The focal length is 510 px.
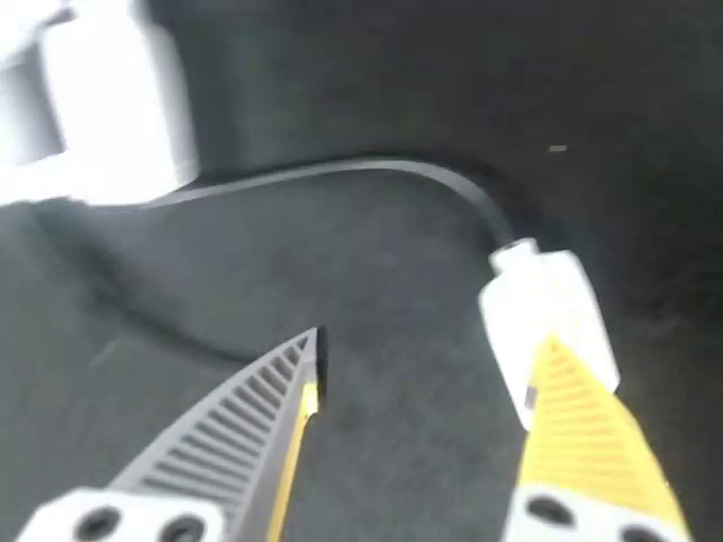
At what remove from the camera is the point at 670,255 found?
159 millimetres

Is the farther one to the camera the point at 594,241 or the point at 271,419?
the point at 594,241

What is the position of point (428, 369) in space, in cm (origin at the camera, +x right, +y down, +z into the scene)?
(2.8, 3.7, 18.2)

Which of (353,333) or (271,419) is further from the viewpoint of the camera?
(353,333)

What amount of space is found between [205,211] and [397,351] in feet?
0.271

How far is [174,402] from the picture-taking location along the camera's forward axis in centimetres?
20.2

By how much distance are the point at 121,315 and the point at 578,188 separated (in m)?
0.165

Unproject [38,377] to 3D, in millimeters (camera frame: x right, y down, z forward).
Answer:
(-125, 46, 207)

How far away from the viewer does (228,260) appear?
7.10 inches

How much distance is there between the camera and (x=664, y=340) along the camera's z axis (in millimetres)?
167

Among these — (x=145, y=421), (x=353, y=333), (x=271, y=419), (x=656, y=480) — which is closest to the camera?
(x=656, y=480)

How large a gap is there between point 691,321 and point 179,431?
157 millimetres

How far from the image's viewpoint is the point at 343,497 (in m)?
0.203

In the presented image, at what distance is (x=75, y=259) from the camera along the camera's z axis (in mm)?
188

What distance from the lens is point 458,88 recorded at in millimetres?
153

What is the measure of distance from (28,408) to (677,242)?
0.813 feet

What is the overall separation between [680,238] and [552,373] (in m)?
0.090

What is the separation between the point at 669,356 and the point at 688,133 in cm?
7.1

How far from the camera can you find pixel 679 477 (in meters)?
0.180

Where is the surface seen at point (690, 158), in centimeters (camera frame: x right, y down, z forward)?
(10.0, -3.1, 15.0)

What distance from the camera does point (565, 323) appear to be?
5.72 inches

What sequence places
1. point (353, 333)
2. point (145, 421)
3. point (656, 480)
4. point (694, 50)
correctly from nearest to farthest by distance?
point (656, 480), point (694, 50), point (353, 333), point (145, 421)

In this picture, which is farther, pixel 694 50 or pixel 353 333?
pixel 353 333
